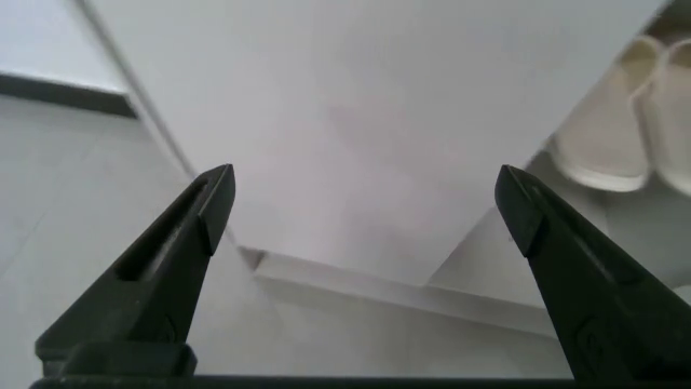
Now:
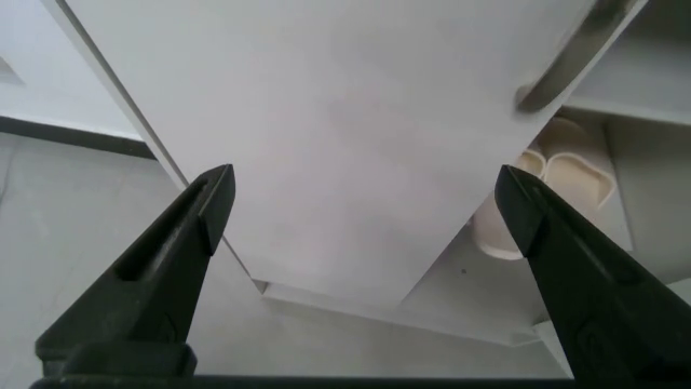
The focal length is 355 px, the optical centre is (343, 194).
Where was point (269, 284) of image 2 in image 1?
[263, 256]
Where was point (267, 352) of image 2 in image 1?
[259, 341]
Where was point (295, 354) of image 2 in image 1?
[293, 344]
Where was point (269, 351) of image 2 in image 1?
[262, 340]
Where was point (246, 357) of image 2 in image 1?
[234, 346]
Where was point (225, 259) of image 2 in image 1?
hidden
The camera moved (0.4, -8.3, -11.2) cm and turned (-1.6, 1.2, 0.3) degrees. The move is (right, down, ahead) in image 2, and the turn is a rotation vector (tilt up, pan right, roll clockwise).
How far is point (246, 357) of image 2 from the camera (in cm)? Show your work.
Match in image 1: (234, 346)
Lens distortion: small
Corrected for the turn = (234, 346) rotated by (1.6, -1.2, -0.3) degrees = (228, 336)
Disparity in y = 336 − 357 = -21 px
Pixels from centre = 336 − 194 = 142 px
Depth = (focal length × move down − pixels from centre × move ahead) / disparity = (355 × (-8.3) − 142 × (-11.2)) / (-21) = (-2946.5 − (-1590.4)) / (-21) = -1356.1 / (-21) = 64.6 cm
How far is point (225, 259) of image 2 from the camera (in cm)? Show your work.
Match in image 1: hidden, so can't triangulate
Estimated depth ≈ 72.7 cm
